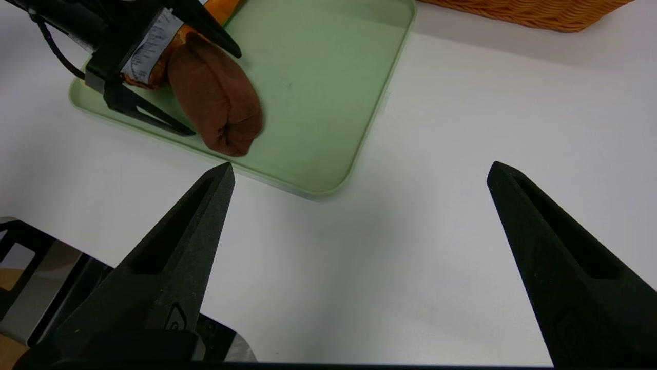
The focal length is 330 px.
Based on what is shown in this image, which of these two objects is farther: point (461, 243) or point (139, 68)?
point (139, 68)

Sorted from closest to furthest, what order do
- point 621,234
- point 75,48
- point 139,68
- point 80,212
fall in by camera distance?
point 621,234, point 139,68, point 80,212, point 75,48

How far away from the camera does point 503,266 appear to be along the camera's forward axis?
0.29 meters

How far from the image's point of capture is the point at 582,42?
34.7 centimetres

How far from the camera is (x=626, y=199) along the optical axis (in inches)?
11.59

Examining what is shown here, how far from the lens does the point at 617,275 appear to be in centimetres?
7.1

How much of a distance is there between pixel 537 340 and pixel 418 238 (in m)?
0.12

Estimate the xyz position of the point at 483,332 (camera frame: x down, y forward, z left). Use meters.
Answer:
(0.123, 0.279, -0.129)

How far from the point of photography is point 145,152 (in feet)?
1.25

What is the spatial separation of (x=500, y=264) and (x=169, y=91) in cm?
40.5

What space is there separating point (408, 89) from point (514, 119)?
4.33 inches

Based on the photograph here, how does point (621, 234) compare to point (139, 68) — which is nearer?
point (621, 234)

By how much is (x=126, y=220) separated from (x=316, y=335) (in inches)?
9.46

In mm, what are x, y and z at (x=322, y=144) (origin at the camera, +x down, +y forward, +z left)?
(-45, 351, 9)

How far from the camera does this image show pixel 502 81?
34.6 cm

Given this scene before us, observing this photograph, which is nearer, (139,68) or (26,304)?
(139,68)

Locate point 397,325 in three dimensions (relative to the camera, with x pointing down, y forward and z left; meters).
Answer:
(0.121, 0.291, -0.058)

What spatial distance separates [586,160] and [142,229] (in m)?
0.45

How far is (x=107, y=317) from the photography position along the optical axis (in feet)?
0.20

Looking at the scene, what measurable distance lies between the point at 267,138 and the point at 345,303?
189 millimetres

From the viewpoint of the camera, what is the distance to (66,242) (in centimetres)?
36.2

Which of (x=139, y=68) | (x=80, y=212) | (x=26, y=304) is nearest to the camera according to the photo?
(x=139, y=68)

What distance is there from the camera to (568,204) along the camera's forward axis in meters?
0.30
